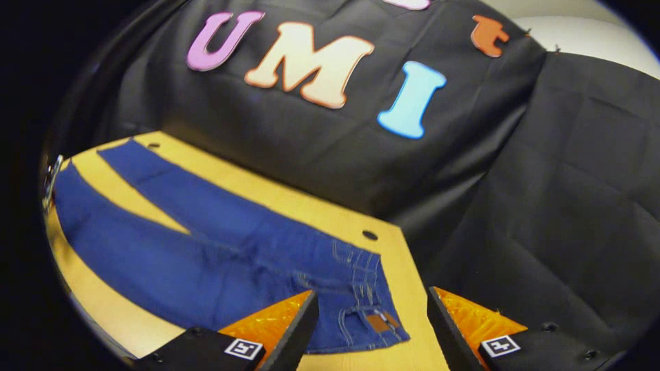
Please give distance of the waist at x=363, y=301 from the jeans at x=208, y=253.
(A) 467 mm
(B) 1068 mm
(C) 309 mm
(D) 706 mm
(C)

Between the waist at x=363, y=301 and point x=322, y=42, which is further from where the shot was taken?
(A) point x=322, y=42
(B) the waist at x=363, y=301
(A)

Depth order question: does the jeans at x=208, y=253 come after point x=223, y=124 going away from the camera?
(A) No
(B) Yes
(A)

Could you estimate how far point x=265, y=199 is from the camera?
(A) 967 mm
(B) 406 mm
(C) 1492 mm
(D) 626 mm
(D)

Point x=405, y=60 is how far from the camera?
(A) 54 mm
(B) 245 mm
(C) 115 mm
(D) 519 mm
(D)

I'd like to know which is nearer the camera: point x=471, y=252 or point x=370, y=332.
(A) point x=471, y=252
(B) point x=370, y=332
(B)

